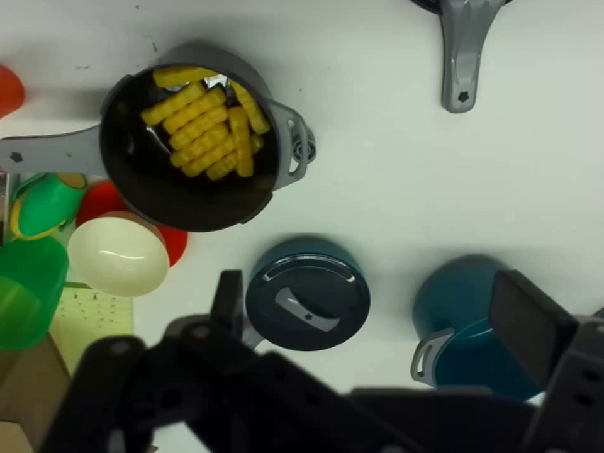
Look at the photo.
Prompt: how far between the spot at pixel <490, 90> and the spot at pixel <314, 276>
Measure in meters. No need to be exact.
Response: I get 0.20 meters.

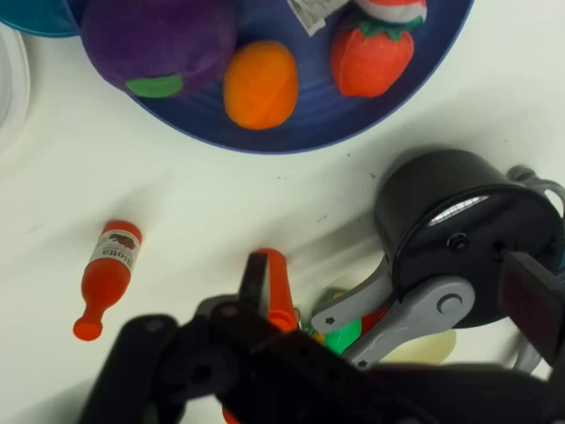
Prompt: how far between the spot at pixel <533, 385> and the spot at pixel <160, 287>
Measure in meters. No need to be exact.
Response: I get 0.36 meters.

